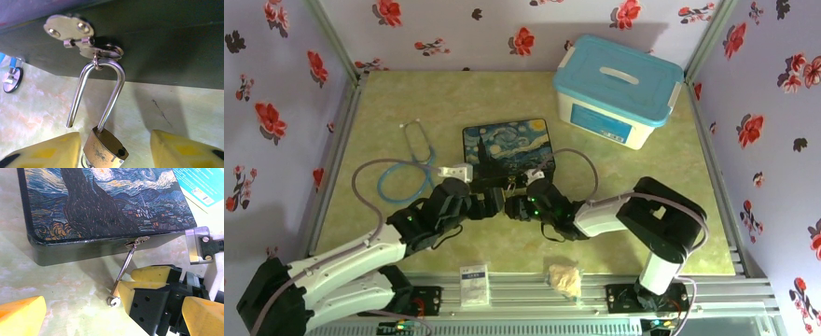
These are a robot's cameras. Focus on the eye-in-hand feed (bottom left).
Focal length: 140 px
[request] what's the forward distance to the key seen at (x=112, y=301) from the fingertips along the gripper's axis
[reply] 76 millimetres
